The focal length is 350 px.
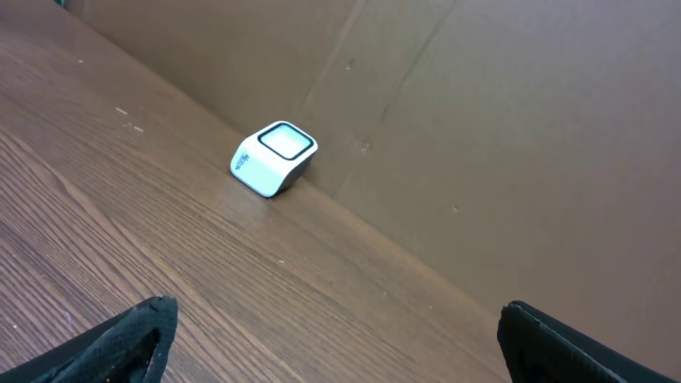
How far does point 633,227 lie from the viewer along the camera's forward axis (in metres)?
0.525

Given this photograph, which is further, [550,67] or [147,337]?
[550,67]

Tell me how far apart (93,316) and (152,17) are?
744mm

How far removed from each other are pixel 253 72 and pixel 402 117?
12.66 inches

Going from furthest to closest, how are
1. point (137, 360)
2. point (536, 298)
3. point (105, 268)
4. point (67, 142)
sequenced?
point (536, 298)
point (67, 142)
point (105, 268)
point (137, 360)

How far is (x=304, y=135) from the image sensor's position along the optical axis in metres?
0.609

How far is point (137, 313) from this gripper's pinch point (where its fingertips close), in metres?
0.049

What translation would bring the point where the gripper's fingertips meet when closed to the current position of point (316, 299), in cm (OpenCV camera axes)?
(-2.4, 9.3, 31.0)

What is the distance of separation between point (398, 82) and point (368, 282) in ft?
1.140

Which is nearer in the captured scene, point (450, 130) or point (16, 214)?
point (16, 214)

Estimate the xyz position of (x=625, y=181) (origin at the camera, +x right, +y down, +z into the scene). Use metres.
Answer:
(0.435, -0.013, 0.517)

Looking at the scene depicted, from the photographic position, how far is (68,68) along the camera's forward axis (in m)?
0.574

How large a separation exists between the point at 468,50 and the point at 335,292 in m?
0.434

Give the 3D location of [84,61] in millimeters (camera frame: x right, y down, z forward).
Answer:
(-466, -238, 630)

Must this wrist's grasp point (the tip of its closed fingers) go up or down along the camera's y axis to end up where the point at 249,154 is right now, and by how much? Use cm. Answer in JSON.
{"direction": "up", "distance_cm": 9.0}

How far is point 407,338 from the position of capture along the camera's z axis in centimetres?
42.8

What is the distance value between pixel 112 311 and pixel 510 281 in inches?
23.24

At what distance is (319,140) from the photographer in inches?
26.91

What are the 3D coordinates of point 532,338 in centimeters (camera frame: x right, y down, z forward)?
(4.5, 3.4, 7.8)

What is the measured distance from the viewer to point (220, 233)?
41.6cm

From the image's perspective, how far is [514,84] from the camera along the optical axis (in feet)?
1.785

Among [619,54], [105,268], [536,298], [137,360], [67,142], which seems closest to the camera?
[137,360]

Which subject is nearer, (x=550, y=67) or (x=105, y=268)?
(x=105, y=268)

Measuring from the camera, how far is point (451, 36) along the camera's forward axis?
564 mm

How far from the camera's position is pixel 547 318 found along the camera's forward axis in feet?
0.253

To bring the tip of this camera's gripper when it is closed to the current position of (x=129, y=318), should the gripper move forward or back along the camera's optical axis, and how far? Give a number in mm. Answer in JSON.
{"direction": "back", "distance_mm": 17}

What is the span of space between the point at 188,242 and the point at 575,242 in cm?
57.9
